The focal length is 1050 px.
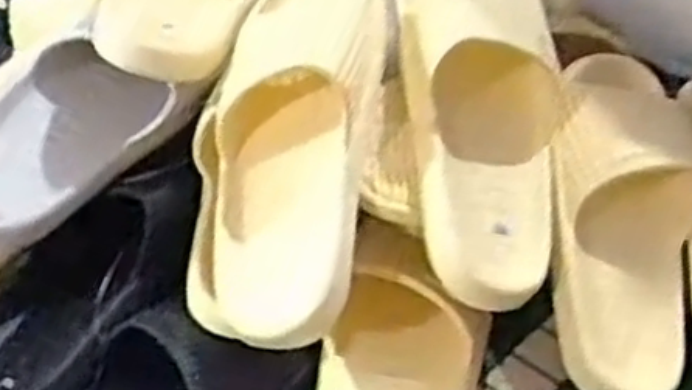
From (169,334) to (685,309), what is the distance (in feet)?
1.046

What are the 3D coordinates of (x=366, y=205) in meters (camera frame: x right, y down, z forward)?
(0.013, 0.007, 0.640)

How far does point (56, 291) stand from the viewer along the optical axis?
716 millimetres

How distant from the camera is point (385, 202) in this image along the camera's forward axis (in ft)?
2.097

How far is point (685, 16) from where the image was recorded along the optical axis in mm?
924

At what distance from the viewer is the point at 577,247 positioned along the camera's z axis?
0.658 m

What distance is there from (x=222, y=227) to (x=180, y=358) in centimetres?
8.3

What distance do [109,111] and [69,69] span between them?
1.60 inches

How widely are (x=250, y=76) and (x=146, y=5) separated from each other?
121 millimetres

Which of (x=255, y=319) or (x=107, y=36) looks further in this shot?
(x=107, y=36)

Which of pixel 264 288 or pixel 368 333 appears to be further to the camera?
pixel 368 333

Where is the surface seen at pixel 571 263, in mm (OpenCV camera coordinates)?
(140, 42, 653)

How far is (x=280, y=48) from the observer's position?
0.671m

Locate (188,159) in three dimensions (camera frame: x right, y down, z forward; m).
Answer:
(-0.107, -0.024, 0.712)

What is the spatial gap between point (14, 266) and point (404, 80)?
287 mm

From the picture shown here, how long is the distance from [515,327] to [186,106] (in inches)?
10.27

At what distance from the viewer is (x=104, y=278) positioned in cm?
73.1

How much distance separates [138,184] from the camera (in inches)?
27.82

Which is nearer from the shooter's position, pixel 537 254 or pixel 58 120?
pixel 537 254

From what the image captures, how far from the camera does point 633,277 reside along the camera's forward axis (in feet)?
2.166

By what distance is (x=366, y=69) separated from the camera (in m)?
0.653
